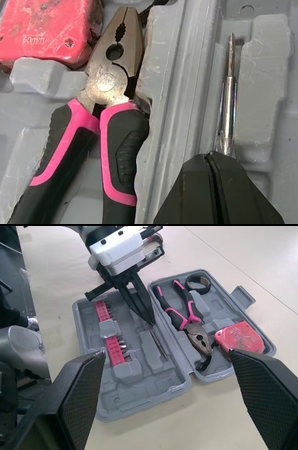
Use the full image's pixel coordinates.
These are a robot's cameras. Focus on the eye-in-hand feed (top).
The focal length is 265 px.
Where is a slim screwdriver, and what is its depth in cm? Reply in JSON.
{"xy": [227, 91], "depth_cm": 11.3}
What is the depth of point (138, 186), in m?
0.11
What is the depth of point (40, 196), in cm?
11.6
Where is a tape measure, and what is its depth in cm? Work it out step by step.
Location: (42, 18)
Endpoints: (0, 24), (102, 24)
Span in pixels = 102 − 0 = 102 px
Actual span ≈ 6.0 cm
Depth = focal length × actual span ÷ span in pixels = 265 × 6.0 ÷ 102 = 15.6 cm
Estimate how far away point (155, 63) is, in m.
0.12
